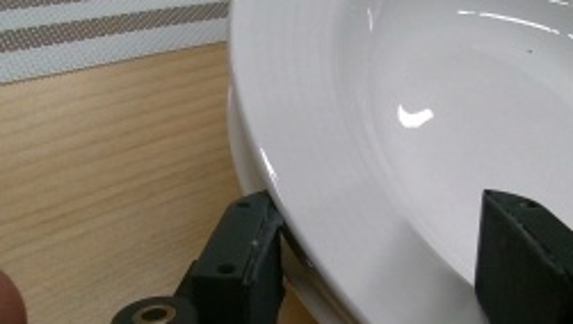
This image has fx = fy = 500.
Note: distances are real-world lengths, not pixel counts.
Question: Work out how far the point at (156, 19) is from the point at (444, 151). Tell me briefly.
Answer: About 12.9 cm.

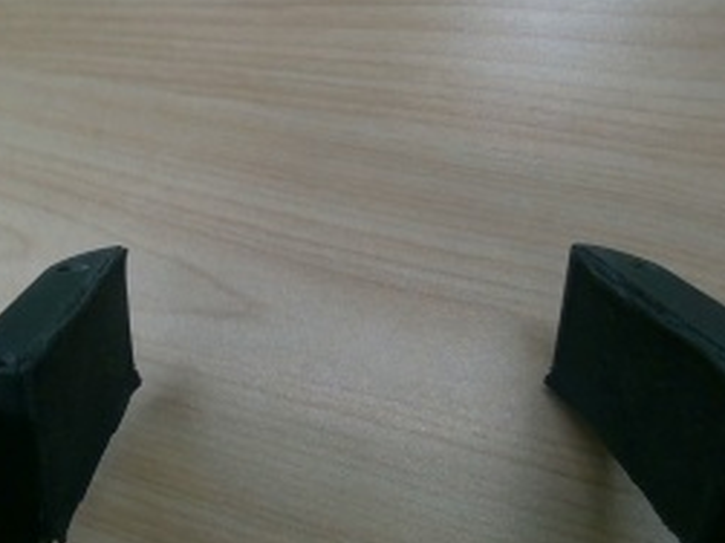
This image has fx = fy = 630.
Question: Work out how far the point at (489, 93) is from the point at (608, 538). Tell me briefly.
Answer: About 9.0 cm.

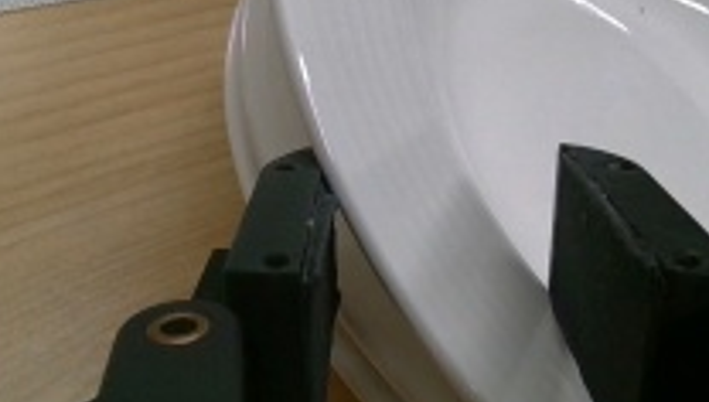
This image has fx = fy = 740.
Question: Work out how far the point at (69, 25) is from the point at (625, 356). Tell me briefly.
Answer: About 16.3 cm.

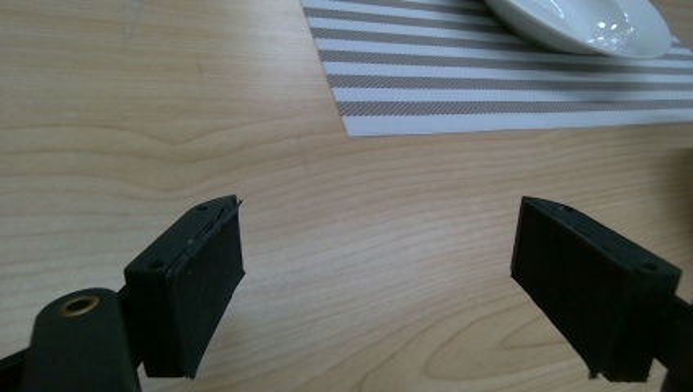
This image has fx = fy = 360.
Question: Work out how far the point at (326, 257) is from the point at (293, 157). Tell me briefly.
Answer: About 5.3 cm.

